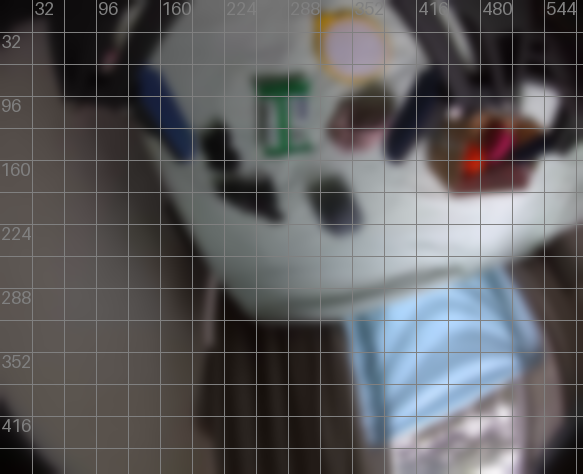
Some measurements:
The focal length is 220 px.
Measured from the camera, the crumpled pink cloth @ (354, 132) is 30.6 cm away.
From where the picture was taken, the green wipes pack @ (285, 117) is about 28.5 cm away.
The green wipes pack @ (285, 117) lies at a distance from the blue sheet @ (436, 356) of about 112.5 cm.
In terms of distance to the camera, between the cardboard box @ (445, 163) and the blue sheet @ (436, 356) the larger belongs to the blue sheet.
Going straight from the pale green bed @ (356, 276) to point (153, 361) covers 61.2 cm.
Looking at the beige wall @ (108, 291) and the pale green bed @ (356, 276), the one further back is the pale green bed.
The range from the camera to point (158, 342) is 45.4 cm.
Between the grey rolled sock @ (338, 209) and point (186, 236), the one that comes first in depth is the grey rolled sock @ (338, 209).
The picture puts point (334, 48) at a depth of 23.2 cm.
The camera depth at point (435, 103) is 6.3 cm.
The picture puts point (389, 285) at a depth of 66.3 cm.
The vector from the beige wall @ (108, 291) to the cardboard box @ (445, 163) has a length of 70.2 cm.
